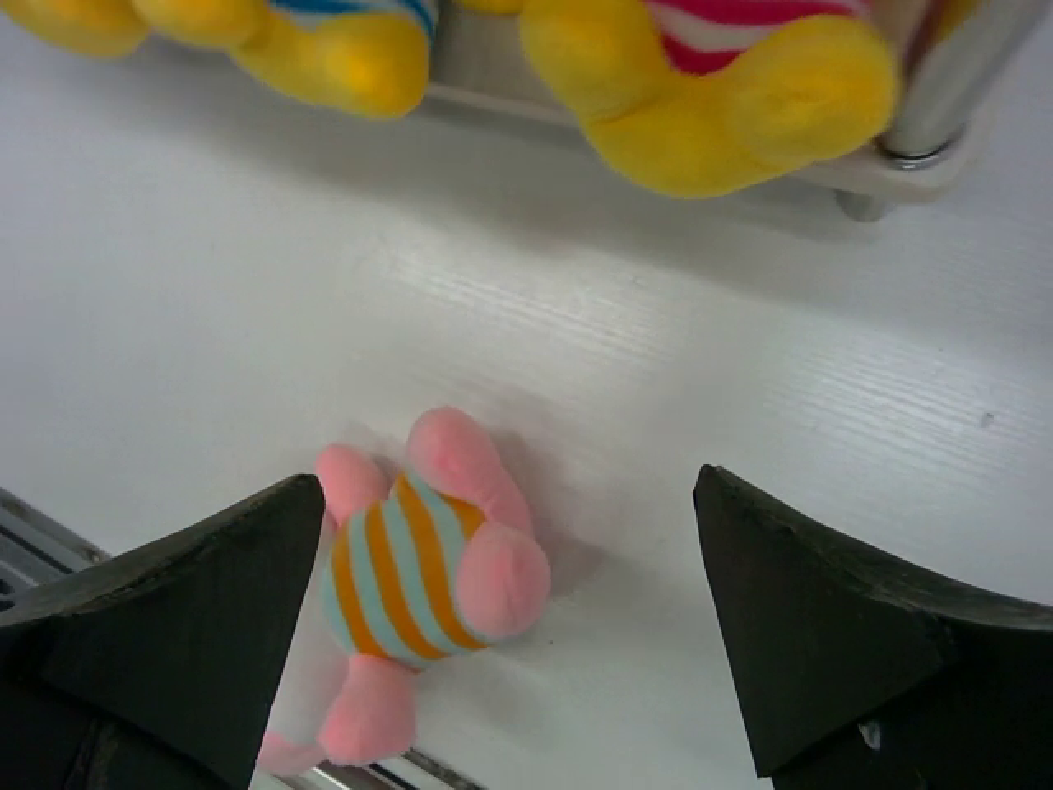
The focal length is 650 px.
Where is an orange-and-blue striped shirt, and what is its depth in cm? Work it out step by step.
Pixel: (389, 580)
Opposite edges: (401, 476), (406, 664)
Size in pixels = sqrt((406 - 401)^2 + (664 - 476)^2) = 188 px
Real size: about 7.5 cm
Distance from the camera = focal length * real size / size in pixels = 650 * 7.5 / 188 = 25.9 cm
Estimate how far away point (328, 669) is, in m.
0.248
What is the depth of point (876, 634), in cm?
7.2
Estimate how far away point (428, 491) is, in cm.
26.2
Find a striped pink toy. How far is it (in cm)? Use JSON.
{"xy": [708, 33], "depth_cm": 15.9}
